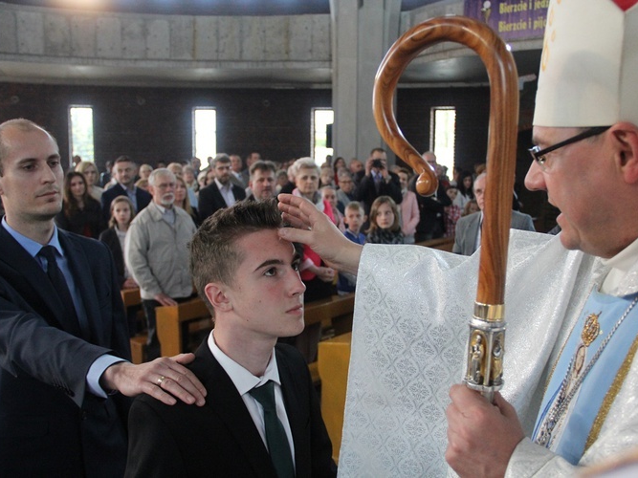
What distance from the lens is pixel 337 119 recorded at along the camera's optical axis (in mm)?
13706

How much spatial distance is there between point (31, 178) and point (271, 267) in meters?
1.01

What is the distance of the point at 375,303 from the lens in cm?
181

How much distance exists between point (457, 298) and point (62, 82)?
17639 millimetres

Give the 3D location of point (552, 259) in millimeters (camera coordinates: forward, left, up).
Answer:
(1642, -594, -52)

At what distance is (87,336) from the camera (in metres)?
2.25

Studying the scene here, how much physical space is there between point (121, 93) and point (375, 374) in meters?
17.7

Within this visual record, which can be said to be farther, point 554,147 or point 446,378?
point 446,378

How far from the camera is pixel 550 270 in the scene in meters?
1.64

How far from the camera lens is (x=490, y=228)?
3.66ft

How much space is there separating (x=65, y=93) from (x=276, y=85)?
224 inches

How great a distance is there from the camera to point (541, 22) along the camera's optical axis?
1111cm

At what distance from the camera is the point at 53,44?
1419 cm

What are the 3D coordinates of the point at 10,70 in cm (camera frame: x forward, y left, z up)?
(1557, 733, 400)

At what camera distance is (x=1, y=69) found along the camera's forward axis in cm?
1542

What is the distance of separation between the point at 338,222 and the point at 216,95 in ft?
44.5

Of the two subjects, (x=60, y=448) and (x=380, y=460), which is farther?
(x=60, y=448)

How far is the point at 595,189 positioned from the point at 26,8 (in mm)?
14976

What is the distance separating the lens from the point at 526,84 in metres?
13.9

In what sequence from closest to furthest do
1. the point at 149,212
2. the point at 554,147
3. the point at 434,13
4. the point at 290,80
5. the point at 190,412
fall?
the point at 554,147 → the point at 190,412 → the point at 149,212 → the point at 434,13 → the point at 290,80

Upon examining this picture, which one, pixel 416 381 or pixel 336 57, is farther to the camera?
pixel 336 57

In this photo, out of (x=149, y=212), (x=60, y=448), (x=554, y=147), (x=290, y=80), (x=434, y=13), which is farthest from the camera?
(x=290, y=80)

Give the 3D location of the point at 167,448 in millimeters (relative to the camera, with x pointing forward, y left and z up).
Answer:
(1481, 343, -476)
